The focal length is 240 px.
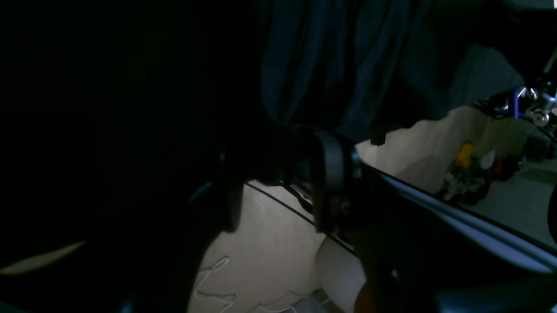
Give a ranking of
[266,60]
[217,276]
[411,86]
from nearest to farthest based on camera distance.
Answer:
[266,60], [411,86], [217,276]

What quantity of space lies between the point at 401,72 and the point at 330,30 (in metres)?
0.078

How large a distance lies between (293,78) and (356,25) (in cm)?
5.7

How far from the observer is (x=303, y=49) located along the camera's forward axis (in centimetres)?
13.6

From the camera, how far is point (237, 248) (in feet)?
4.239

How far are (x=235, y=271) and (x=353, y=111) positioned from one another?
138.7 cm

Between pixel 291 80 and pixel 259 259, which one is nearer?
pixel 291 80

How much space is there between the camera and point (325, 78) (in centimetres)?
15.0

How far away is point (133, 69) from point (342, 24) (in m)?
0.118

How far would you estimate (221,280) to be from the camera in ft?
4.312

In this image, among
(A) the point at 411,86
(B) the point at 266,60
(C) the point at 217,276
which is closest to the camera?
(B) the point at 266,60

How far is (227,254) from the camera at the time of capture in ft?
4.176

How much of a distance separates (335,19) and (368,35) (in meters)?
0.029

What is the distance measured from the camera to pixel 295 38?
0.133m

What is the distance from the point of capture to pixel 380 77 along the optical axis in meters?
0.171

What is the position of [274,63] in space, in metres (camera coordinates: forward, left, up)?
(0.131, 0.005, 0.053)

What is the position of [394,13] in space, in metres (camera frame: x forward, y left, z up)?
(0.160, -0.076, 0.099)

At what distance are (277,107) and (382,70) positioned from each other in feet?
0.292

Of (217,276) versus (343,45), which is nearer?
(343,45)

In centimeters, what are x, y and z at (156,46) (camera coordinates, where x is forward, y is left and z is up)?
(10.1, 5.5, 4.9)

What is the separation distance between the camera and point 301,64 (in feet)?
0.451

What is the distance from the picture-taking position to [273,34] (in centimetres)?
12.5

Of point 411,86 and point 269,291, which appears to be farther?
point 269,291
